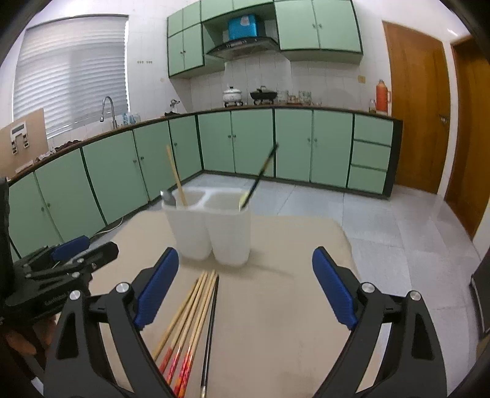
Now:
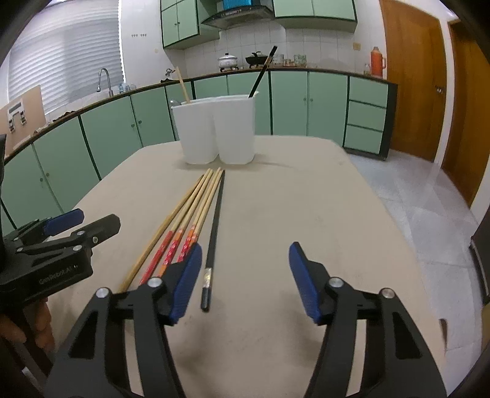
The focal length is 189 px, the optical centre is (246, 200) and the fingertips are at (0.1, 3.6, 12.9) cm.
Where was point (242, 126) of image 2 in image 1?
[236, 236]
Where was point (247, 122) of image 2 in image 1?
[240, 234]
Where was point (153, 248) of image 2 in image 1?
[157, 360]
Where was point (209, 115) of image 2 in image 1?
[203, 223]
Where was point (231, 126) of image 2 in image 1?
[223, 237]
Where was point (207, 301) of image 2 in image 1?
out of view
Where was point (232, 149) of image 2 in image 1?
[226, 254]
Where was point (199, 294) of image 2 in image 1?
out of view
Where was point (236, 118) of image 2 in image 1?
[230, 229]
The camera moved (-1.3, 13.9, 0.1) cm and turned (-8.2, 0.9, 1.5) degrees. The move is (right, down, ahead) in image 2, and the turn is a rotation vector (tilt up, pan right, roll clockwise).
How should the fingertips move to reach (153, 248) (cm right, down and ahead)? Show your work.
In image 1: (157, 360)
Lens distortion: too large to triangulate
Depth by eye: about 19.2 cm
Right of the camera: about -10.6 cm
Down from the camera: about 5.5 cm
Offset = (right, down, depth) - fingertips = (-10.6, 5.5, 19.2) - (0.1, 3.6, 12.9) = (-10.7, 1.9, 6.3) cm
Between the fingers? no
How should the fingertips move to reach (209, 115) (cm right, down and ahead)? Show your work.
In image 1: (203, 223)
Lens distortion: too large to triangulate
Depth by eye: about 29.3 cm
Right of the camera: about -6.3 cm
Down from the camera: about -14.5 cm
Offset = (right, down, depth) - fingertips = (-6.3, -14.5, 29.3) - (0.1, 3.6, 12.9) = (-6.4, -18.1, 16.4) cm
Between the fingers? no
